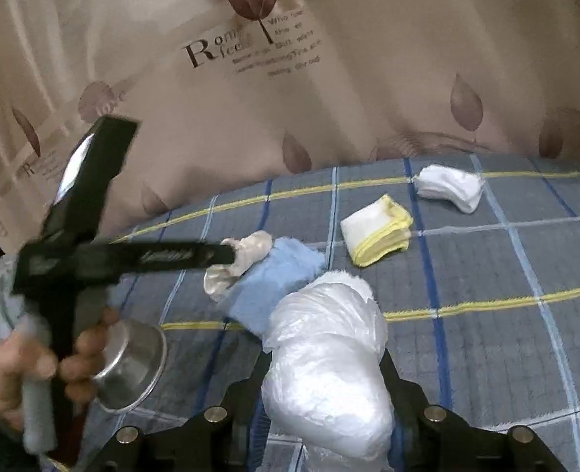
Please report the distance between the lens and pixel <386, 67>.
34.4 cm

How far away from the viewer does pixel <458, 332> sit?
20.4 cm

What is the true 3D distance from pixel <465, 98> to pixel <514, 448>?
43.4 cm

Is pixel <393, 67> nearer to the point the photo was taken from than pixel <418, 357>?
no

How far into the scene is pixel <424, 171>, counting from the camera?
34.0 cm

